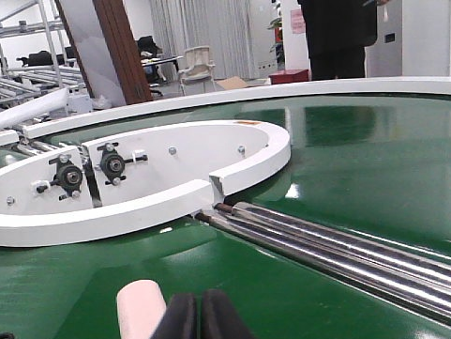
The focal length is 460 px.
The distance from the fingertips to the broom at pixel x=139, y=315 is 0.24 m.
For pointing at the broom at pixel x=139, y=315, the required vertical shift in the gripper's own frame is down.
